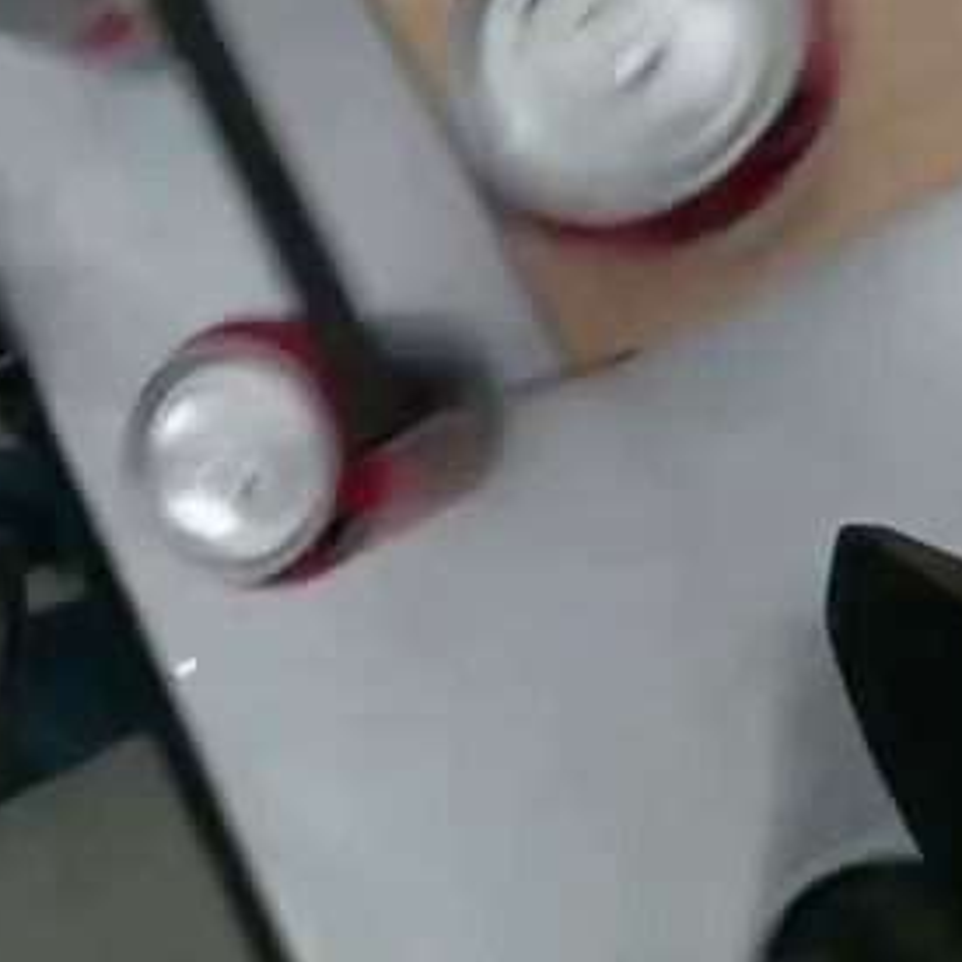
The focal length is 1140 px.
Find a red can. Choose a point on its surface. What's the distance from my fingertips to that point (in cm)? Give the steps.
Where the fingertips would meet: pixel (437, 585), depth ≈ 10.9 cm
Red can: pixel (271, 491), depth ≈ 25.2 cm
Ahead = object depth - fingertip depth = 25.2 - 10.9 = 14.3 cm
Right of the fingertips ≈ -2.3 cm
Down from the fingertips ≈ 0.4 cm
Total distance = √(ahead² + right² + down²) = √(14.3² + (-2.3)² + 0.4²) = 14.5 cm
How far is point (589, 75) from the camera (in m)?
0.177
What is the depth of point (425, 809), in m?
0.382
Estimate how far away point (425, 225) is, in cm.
36.1
